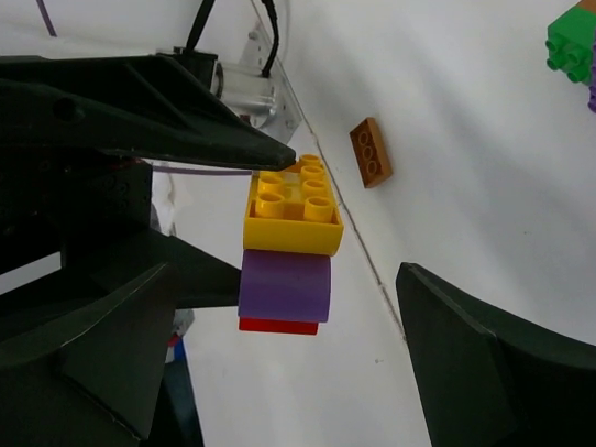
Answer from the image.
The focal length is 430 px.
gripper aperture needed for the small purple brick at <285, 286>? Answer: 1.2 inches
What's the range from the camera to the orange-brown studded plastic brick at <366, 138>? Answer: 16.7 inches
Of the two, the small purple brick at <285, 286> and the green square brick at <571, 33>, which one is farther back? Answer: The green square brick
